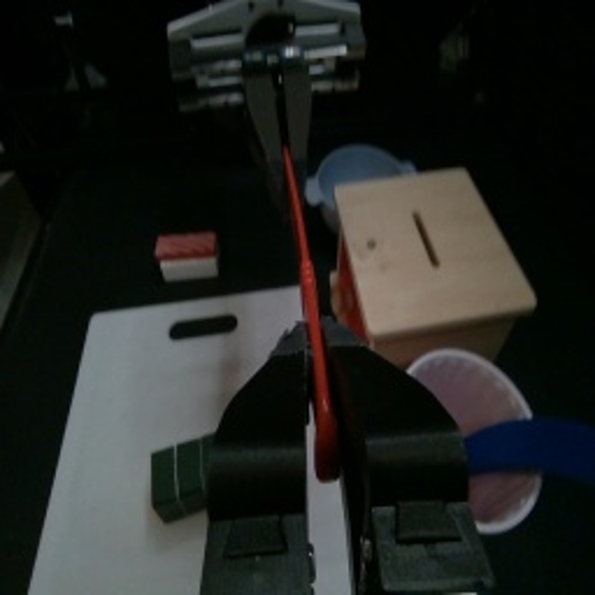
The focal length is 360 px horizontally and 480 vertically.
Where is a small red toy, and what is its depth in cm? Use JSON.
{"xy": [182, 245], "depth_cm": 42.1}
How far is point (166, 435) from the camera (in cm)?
33.7
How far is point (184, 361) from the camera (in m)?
0.376
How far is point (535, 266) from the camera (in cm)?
44.6
